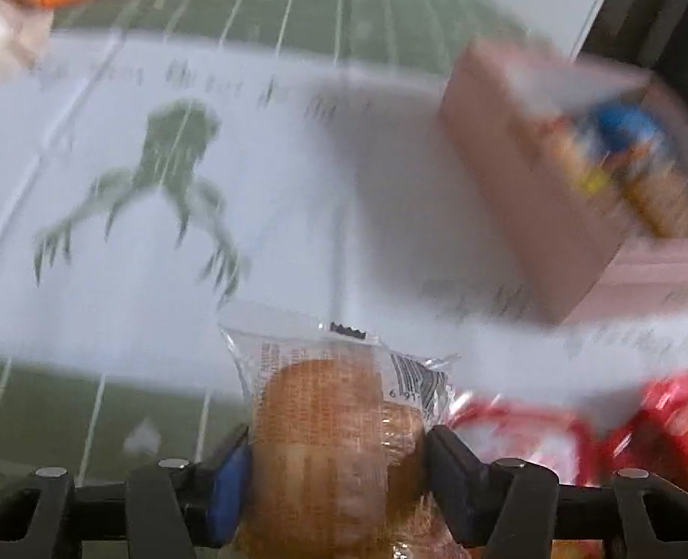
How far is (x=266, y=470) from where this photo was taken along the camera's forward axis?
0.126 meters

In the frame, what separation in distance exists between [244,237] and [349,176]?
85mm

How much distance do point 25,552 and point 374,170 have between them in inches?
12.46

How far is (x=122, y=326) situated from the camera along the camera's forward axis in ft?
0.809

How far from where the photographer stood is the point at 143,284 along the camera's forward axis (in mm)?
263

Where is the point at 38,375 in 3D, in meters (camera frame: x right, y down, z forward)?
(-0.136, 0.042, 0.221)

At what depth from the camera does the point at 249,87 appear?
1.261ft

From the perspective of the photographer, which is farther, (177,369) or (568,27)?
(568,27)

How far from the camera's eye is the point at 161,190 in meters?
0.304

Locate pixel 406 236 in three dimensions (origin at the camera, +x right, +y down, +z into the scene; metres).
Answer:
(0.036, -0.025, 0.321)

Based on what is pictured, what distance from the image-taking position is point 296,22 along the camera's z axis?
0.466 m

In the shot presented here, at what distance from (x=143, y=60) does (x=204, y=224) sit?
18.1 centimetres

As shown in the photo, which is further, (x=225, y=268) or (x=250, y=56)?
(x=250, y=56)

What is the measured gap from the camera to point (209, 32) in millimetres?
428

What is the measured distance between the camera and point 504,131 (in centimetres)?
32.8

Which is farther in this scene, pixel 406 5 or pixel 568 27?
pixel 568 27

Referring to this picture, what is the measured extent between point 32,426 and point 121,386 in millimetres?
44
